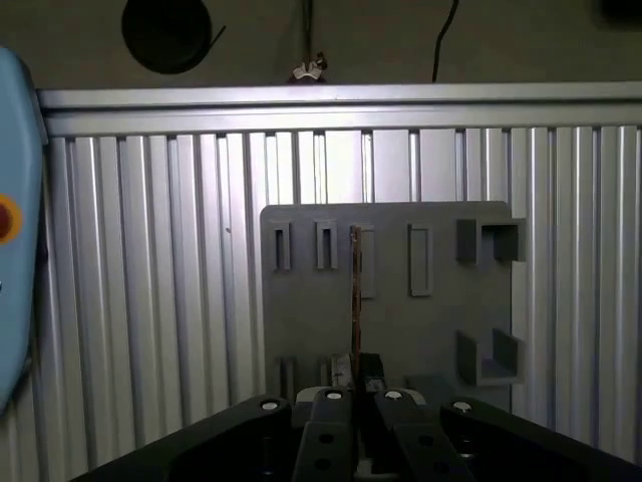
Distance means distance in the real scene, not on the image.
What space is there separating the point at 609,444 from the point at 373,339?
0.780 feet

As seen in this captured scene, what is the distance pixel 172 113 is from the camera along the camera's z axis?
12.55 inches

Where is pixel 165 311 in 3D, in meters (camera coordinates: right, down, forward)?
(-0.128, 0.054, 0.324)

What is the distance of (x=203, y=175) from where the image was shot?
1.053 ft

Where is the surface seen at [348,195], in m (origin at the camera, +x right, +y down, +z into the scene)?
(0.022, -0.041, 0.326)

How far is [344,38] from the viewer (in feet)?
3.615

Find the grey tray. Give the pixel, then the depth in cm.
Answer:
(431,332), 32.9 cm

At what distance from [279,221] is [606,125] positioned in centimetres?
29.1

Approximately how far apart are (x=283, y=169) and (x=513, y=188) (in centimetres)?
19.4

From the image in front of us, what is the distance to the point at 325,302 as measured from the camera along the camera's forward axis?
1.058ft

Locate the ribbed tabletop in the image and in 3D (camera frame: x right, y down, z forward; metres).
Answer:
[151, 302], at (-0.139, 0.047, 0.323)

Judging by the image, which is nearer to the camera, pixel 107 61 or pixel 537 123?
pixel 537 123

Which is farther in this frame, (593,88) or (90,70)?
(90,70)

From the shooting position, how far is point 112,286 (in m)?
0.320

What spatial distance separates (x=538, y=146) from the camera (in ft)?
1.088

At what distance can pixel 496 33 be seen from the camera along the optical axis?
1139 mm

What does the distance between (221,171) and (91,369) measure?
0.637 feet

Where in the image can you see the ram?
[353, 291]

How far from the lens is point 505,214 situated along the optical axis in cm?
32.8
